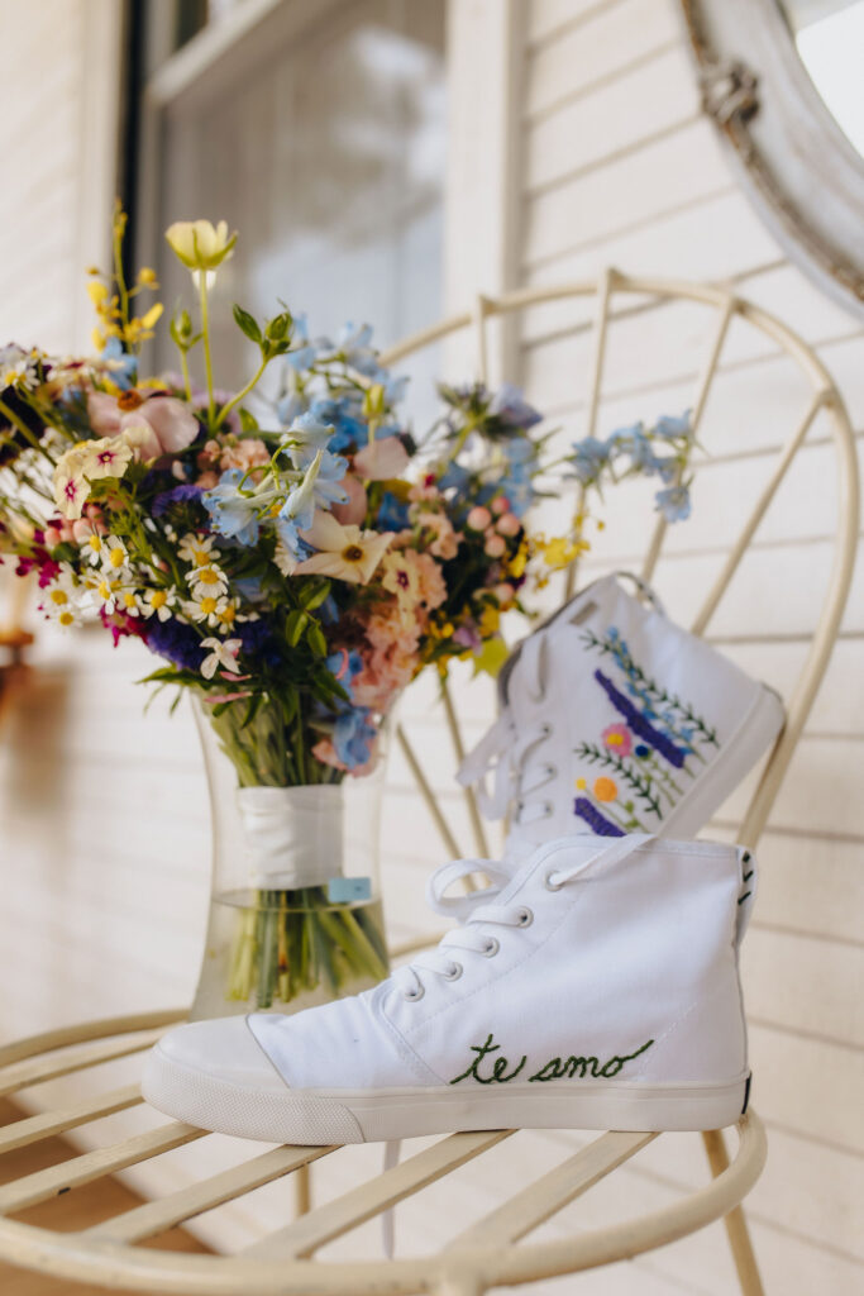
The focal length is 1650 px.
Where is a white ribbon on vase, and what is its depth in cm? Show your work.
Location: (291, 834)
Endpoints: (270, 889), (313, 785)
Size in the image = √((313 - 270)² + (889 - 785)²) = 113 px
Actual size ≈ 6.0 cm
Distance from the camera = focal length × actual size / size in the image = 1650 × 6.0 / 113 = 87.6 cm
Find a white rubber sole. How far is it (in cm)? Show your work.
Location: (432, 1108)
Endpoints: (147, 1096), (743, 1108)
Size in the image = √((743 - 147)² + (1108 - 1096)²) = 596 px
Actual size ≈ 26.4 cm
Distance from the camera = focal length × actual size / size in the image = 1650 × 26.4 / 596 = 73.1 cm
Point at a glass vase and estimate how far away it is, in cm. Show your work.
Location: (287, 886)
Endpoints: (277, 732), (292, 1011)
Size in the image = √((292 - 277)² + (1011 - 732)²) = 279 px
Actual size ≈ 14.7 cm
Distance from the camera = focal length × actual size / size in the image = 1650 × 14.7 / 279 = 86.9 cm
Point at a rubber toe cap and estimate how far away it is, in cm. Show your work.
Location: (220, 1053)
Endpoints: (163, 1035), (283, 1081)
Size in the image = √((283 - 163)² + (1081 - 1035)²) = 129 px
Actual size ≈ 5.7 cm
Distance from the camera = focal length × actual size / size in the image = 1650 × 5.7 / 129 = 72.9 cm
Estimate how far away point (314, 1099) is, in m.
0.72
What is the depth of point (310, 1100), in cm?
71.7
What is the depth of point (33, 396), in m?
0.82
